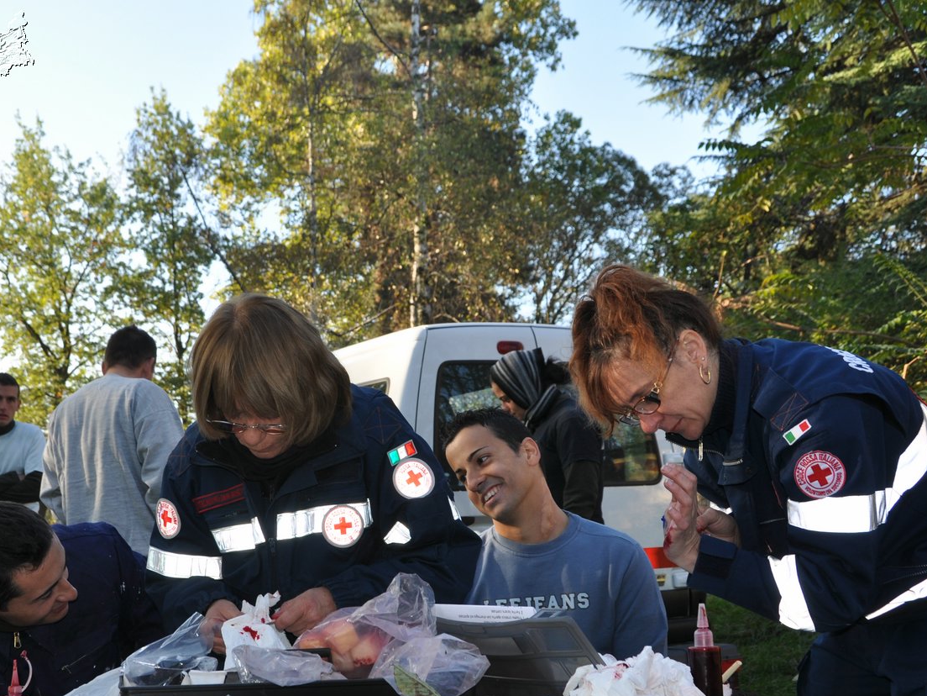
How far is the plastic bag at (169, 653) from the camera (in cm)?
210.4
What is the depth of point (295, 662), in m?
1.891
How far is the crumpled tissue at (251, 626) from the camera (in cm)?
205.7
